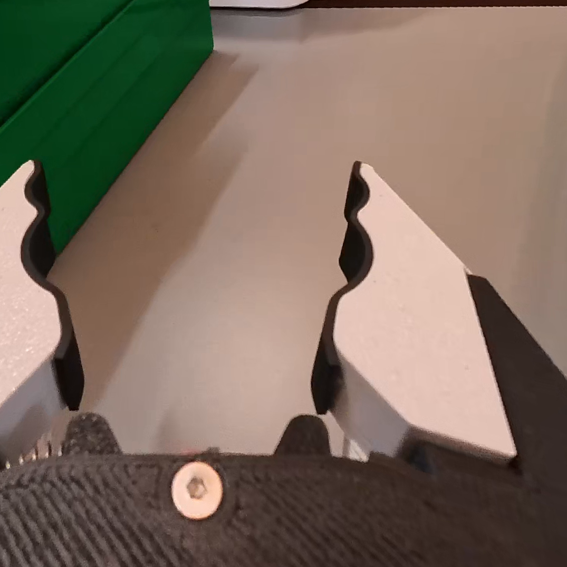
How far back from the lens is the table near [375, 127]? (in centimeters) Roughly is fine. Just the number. 31
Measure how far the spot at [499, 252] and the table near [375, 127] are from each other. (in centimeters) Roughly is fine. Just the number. 12
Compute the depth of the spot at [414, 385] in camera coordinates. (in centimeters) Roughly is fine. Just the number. 8
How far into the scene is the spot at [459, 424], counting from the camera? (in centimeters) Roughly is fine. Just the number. 7
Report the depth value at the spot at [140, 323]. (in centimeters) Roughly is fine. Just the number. 24
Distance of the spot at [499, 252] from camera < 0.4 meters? Yes.
